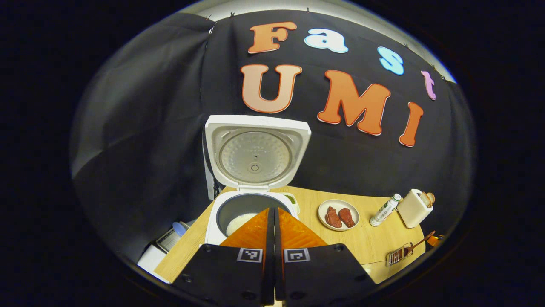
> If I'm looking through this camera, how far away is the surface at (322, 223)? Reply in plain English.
The surface at (322, 223) sits about 45.5 centimetres away.
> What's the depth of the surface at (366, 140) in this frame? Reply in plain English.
Roughly 58.9 centimetres from the viewpoint.
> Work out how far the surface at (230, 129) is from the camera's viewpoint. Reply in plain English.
Approximately 28.8 centimetres.
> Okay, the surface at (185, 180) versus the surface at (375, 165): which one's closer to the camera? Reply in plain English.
The surface at (375, 165) is the nearer one.
